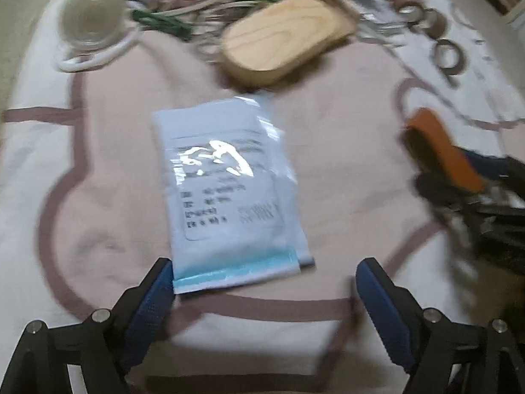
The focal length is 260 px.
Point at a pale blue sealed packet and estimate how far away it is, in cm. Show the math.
Location: (224, 194)
Endpoints: (166, 204), (295, 180)
Apparent span = sqrt((295 - 166)^2 + (204 - 180)^2) = 131 px
Physical span ≈ 7.0 cm
Depth = focal length * physical span / apparent span = 260 * 7.0 / 131 = 13.9 cm
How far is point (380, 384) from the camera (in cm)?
11.0
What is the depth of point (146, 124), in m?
0.13
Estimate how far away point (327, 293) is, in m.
0.12
